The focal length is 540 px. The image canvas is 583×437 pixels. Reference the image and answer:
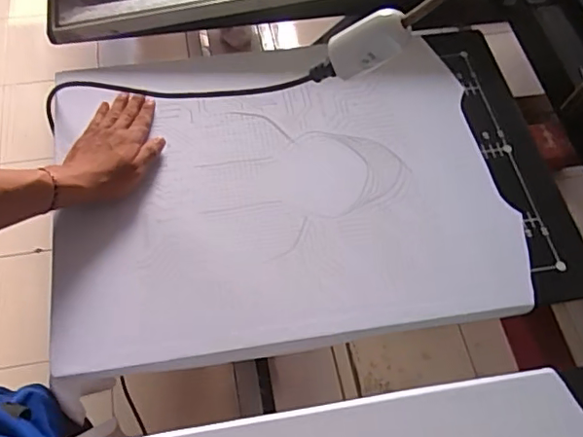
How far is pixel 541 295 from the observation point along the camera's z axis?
622 millimetres

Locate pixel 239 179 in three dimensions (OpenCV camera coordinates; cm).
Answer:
(-6.4, -4.8, 65.8)

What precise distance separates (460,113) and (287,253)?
30.6cm

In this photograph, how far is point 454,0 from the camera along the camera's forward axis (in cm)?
82.5

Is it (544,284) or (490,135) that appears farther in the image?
(490,135)

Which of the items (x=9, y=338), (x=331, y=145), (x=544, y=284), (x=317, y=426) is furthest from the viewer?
(x=9, y=338)

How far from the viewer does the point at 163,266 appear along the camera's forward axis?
0.596 metres

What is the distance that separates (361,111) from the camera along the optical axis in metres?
0.711

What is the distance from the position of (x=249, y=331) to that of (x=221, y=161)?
21.6 cm

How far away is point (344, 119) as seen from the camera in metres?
0.705

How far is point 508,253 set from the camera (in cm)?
63.7

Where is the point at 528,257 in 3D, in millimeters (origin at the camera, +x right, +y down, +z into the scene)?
(269, 43, 639)

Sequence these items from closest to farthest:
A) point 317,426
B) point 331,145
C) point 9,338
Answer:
1. point 317,426
2. point 331,145
3. point 9,338

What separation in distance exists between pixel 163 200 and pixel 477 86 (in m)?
0.447

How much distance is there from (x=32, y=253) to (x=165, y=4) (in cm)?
105.8

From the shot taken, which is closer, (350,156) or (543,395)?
(543,395)

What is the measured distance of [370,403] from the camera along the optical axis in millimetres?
552

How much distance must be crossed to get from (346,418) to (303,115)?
14.65 inches

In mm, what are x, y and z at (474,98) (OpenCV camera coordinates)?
(245, -162, 742)

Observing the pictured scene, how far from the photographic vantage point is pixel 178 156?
0.666 m

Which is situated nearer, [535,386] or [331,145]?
[535,386]

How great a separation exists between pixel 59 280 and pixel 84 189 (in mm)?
103

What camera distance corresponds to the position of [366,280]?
606 mm
